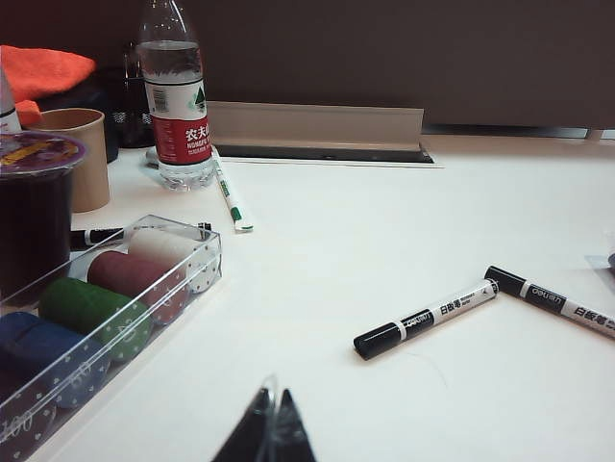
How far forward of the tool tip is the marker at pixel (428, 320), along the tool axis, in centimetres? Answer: 18.7 centimetres
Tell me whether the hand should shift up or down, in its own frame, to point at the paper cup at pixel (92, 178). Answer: Down
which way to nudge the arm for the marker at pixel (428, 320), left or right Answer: Right
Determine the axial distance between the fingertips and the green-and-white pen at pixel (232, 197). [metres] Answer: 0.390 metres
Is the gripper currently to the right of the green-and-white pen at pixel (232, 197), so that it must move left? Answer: Yes
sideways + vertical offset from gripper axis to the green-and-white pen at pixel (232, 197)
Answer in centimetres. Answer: Left by 9.0 centimetres and down by 12.8 centimetres
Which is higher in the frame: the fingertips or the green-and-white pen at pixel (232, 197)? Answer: The green-and-white pen at pixel (232, 197)
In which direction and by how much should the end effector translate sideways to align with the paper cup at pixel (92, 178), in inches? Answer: Left by 9.0 inches
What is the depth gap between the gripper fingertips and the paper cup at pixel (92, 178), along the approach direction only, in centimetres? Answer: 36.2 centimetres
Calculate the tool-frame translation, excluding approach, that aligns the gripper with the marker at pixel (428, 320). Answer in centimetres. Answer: Right by 9.1 centimetres and down by 13.5 centimetres
